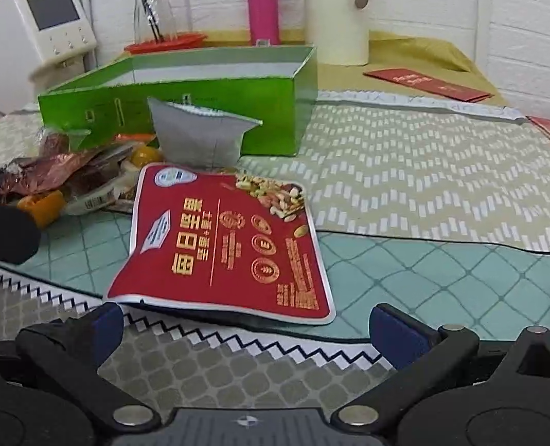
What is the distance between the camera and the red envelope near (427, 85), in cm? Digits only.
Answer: 55.8
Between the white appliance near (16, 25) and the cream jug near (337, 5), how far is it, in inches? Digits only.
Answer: 28.5
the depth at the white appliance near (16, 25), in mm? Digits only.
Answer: 656
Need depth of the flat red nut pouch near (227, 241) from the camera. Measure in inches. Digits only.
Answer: 7.9
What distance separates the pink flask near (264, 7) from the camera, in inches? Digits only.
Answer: 28.2
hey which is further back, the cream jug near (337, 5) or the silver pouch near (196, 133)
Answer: cream jug
